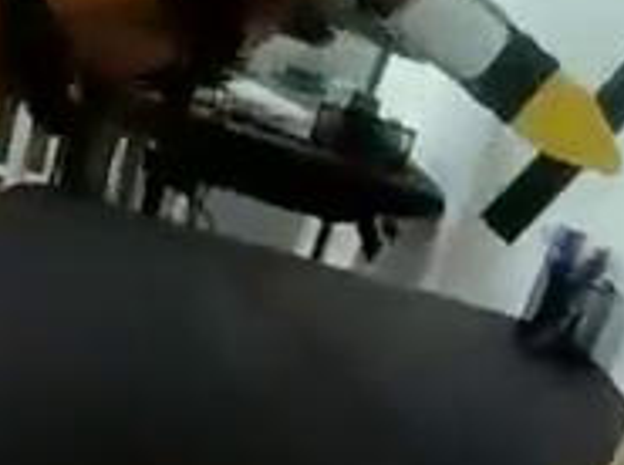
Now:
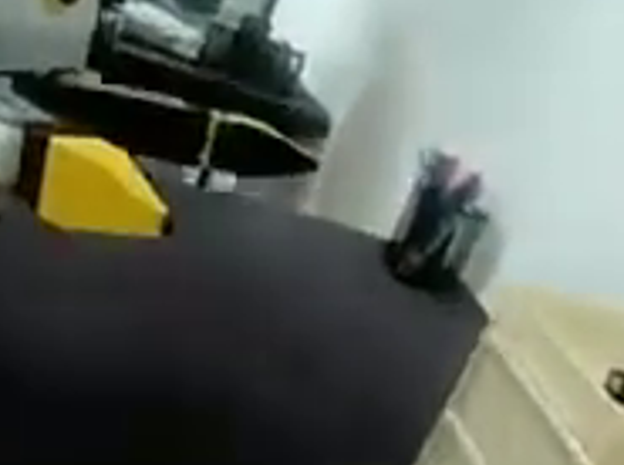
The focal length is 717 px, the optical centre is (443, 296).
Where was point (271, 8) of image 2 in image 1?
[377, 86]
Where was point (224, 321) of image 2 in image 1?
[356, 401]
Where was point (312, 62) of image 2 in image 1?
[422, 140]
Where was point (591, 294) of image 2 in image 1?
out of view
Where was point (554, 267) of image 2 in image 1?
out of view
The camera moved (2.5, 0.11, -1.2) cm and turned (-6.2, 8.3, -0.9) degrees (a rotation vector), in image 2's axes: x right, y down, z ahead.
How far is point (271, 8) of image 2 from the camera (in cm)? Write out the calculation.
Match in image 1: (377, 86)
Lens distortion: too large to triangulate
Estimated depth ≈ 240.8 cm
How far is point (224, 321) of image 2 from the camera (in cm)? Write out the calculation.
Match in image 1: (356, 401)
Lens distortion: too large to triangulate
Estimated depth ≈ 52.6 cm
